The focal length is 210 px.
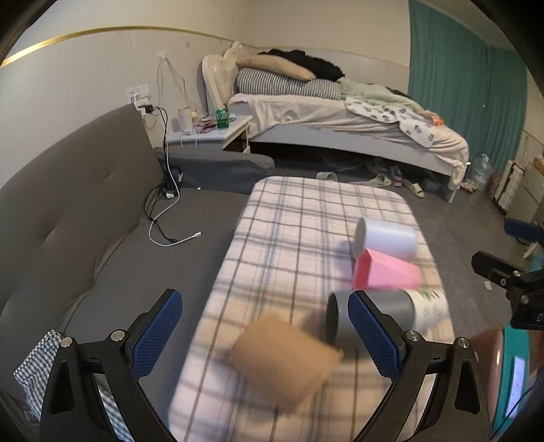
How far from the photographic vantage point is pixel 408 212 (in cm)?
41.9

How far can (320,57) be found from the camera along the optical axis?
1.907 metres

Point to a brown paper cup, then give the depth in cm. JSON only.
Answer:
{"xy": [285, 360], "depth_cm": 15.5}

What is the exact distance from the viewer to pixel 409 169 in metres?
1.538

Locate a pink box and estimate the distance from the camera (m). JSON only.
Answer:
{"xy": [384, 272], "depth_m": 0.238}

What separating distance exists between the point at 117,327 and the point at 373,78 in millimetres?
3303

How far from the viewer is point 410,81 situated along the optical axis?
1.753 m

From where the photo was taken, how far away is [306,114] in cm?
127.4

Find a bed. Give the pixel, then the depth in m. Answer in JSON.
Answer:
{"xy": [340, 115], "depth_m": 1.213}

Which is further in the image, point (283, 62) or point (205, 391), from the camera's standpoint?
point (283, 62)

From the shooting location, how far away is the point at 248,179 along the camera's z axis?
0.820 meters

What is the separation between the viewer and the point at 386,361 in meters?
0.062

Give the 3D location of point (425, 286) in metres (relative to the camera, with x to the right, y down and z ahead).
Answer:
(0.279, 0.092, 0.273)

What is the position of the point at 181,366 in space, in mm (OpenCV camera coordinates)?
(-189, 305, 380)

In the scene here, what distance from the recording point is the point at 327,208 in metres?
0.435

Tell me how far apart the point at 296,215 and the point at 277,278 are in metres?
0.156

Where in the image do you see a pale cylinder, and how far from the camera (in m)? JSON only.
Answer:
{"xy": [387, 238], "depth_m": 0.279}

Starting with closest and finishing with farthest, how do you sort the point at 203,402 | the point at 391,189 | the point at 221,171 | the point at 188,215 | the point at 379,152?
the point at 203,402, the point at 188,215, the point at 221,171, the point at 379,152, the point at 391,189

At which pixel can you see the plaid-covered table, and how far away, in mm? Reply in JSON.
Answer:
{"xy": [306, 210], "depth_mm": 431}

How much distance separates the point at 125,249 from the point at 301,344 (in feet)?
2.309

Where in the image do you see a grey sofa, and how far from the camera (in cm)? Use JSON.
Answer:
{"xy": [85, 221], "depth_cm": 50.4}

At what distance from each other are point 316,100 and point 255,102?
43.7cm

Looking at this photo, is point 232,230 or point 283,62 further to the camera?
point 283,62
